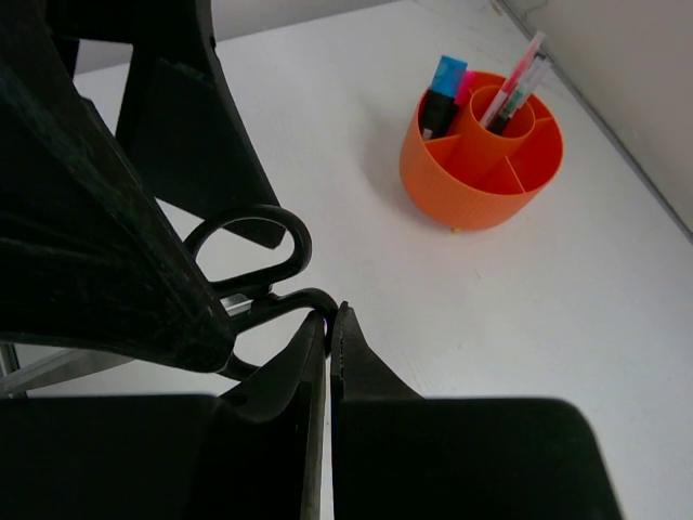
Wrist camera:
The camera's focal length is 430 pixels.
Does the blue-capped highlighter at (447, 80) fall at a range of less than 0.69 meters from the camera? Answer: Yes
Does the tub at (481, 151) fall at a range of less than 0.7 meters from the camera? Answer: Yes
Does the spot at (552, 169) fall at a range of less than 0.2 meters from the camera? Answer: No
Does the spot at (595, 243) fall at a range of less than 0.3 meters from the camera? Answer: No
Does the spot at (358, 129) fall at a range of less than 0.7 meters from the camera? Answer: Yes
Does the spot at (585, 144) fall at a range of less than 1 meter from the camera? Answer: Yes
